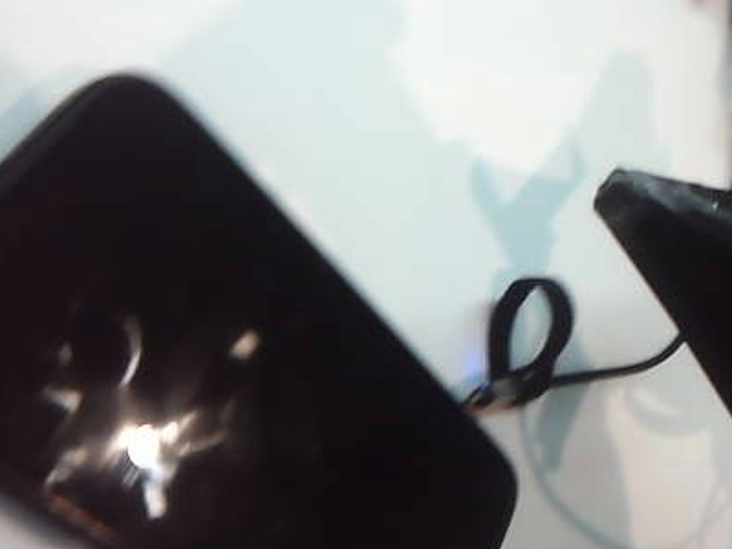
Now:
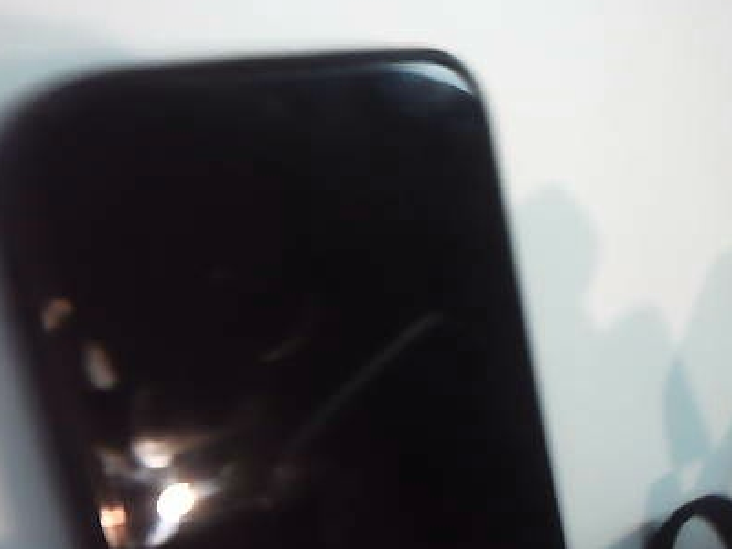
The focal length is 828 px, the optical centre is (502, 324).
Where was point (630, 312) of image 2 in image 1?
[425, 244]
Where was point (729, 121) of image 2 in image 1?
[509, 71]
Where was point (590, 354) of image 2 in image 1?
[388, 282]
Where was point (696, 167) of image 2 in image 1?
[479, 115]
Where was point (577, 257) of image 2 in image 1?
[365, 204]
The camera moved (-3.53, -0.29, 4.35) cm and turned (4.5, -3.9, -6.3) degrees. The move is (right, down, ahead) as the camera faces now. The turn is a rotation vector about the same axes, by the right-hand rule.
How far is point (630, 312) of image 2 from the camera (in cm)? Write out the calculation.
In image 1: (425, 244)
Lens distortion: small
Without the rotation = (425, 244) rotated by (-4.5, 3.9, 6.3) degrees = (487, 305)
Disparity in x = 487 - 630 = -143 px
Pixels from centre = 487 - 502 = -15 px
Depth = (focal length * move right - pixels from centre * move ahead) / disparity = (828 * (-3.53) - (-15) * 4.35) / (-143) = (-2922.84 - (-65.25)) / (-143) = -2857.59 / (-143) = 20.0 cm
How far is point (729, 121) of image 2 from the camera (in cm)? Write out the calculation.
In image 1: (509, 71)
Lens distortion: small
Without the rotation = (509, 71) rotated by (-4.5, 3.9, 6.3) degrees = (588, 145)
Disparity in x = 588 - 729 = -141 px
Pixels from centre = 588 - 502 = 86 px
Depth = (focal length * move right - pixels from centre * move ahead) / disparity = (828 * (-3.53) - 86 * 4.35) / (-141) = (-2922.84 - 374.1) / (-141) = -3296.94 / (-141) = 23.4 cm
